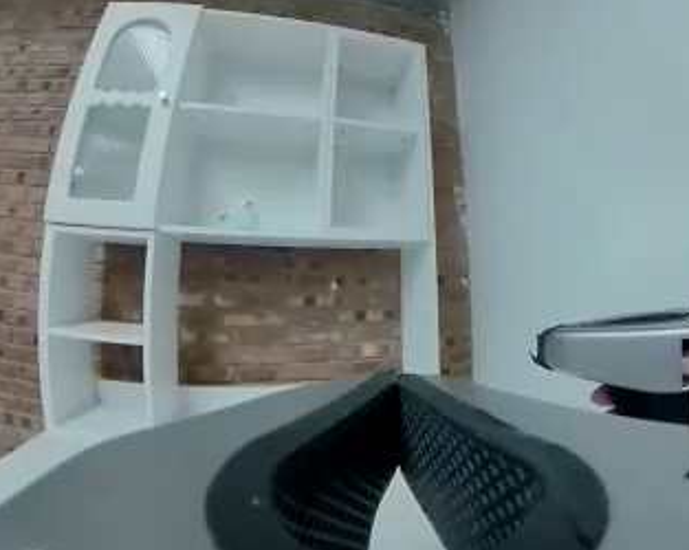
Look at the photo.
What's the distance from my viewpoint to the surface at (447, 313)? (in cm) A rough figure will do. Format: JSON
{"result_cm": 122}
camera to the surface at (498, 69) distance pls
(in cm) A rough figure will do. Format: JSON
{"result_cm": 97}
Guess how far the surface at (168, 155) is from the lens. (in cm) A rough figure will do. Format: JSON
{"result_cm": 76}
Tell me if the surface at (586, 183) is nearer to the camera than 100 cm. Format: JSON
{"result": true}
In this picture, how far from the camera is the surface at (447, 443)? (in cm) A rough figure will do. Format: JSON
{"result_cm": 8}
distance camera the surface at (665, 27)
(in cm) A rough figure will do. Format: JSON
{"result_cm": 39}
